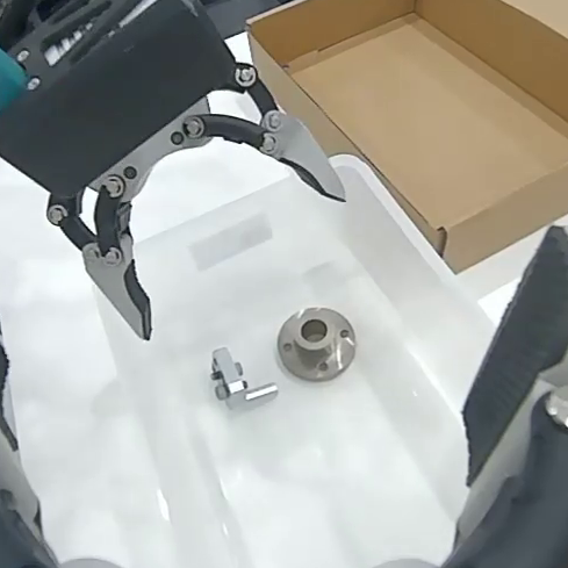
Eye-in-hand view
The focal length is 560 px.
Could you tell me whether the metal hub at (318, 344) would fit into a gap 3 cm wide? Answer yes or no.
no

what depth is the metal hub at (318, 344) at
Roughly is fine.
38 cm

